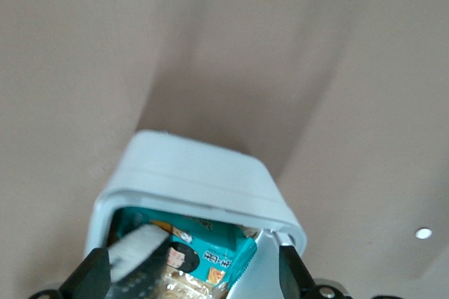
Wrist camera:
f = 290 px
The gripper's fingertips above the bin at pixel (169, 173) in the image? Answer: No
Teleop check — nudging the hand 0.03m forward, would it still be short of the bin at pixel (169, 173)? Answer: Yes
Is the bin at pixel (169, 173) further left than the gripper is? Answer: Yes
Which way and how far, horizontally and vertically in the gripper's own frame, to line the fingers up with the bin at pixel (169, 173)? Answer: Left 0.022m, up 0.033m
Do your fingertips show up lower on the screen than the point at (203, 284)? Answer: No
